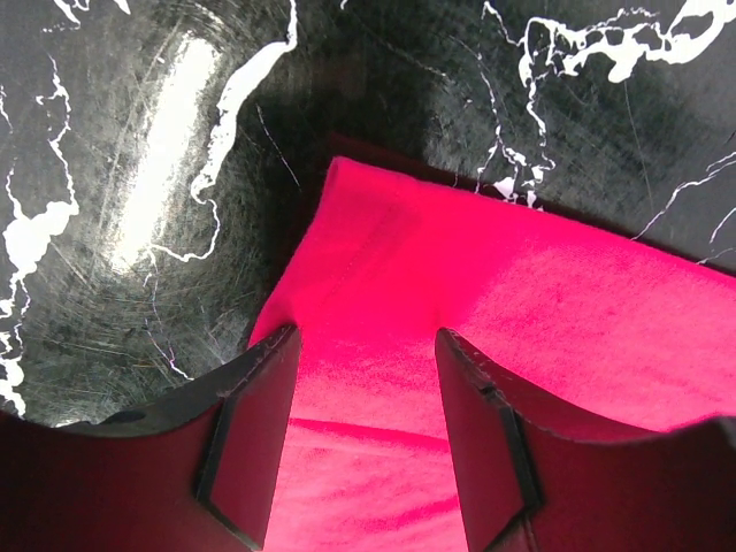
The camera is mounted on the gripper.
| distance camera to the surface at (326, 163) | 126 millimetres. |
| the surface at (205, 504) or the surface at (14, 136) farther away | The surface at (14, 136). |
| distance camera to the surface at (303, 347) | 155 millimetres. |
